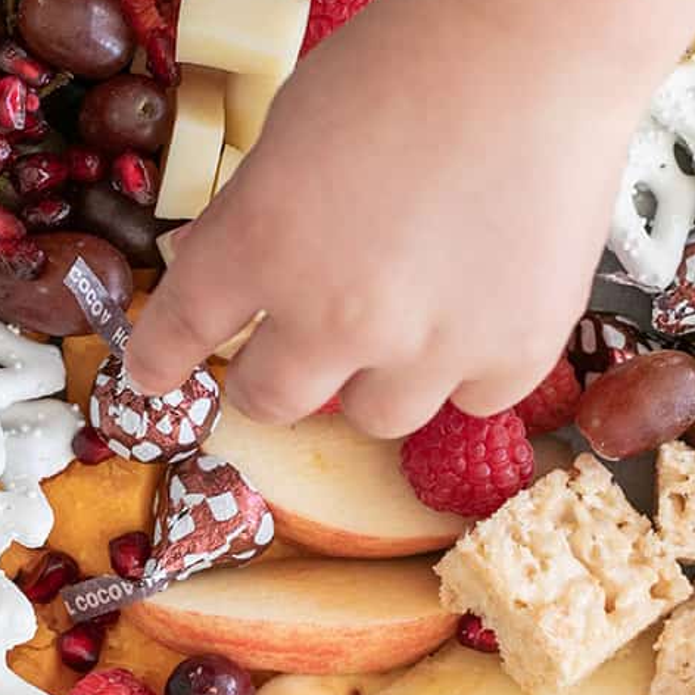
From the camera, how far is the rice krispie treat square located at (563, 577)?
Estimated at 476 millimeters.
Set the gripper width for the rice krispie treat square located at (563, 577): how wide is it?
My estimate is 33 millimeters.
